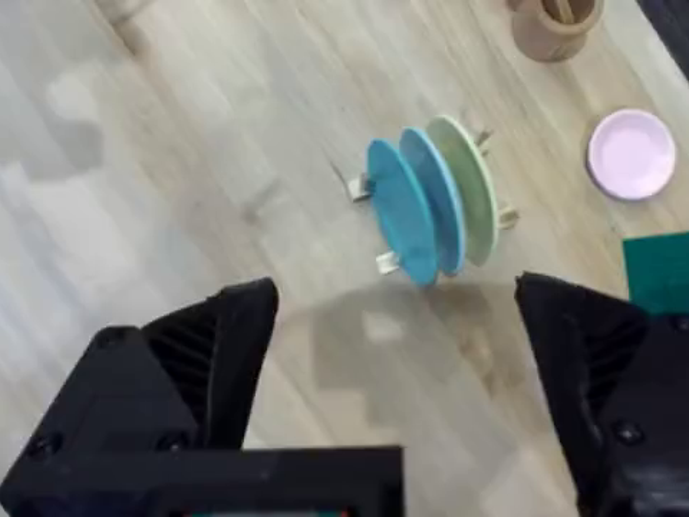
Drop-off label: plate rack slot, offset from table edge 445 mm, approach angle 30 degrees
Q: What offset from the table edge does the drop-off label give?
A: 445 mm
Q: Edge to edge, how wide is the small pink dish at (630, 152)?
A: 8 cm
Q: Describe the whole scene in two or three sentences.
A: A black two-fingered gripper reaches over a light wood-grain surface where three plates, two blue and one pale green, stand upright in a rack. To the right are a small pink dish, a brown cup holding something, and a dark green flat item.
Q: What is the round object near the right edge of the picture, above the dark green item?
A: A small pink dish
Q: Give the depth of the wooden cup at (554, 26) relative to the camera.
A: 41 cm
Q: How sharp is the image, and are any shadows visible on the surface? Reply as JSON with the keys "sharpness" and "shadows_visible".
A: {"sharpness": "slightly blurry", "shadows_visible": true}
